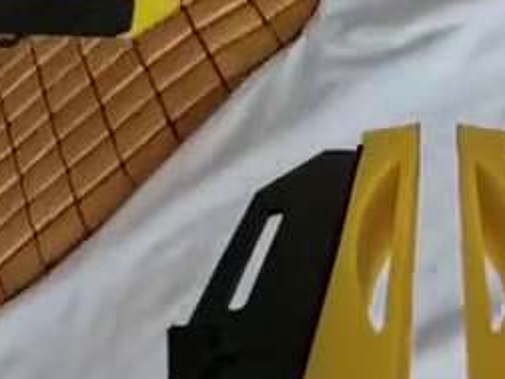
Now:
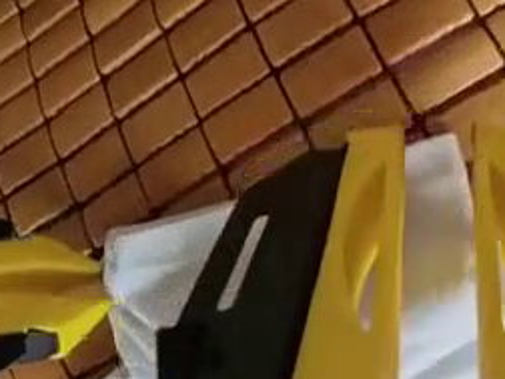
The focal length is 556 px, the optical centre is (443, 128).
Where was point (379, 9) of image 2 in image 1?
out of view
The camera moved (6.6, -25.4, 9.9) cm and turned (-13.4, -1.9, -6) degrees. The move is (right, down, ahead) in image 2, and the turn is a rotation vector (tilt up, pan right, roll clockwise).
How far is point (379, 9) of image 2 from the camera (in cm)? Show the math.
Same point in image 1: out of view, so can't triangulate
Depth by eye ≈ 23.8 cm
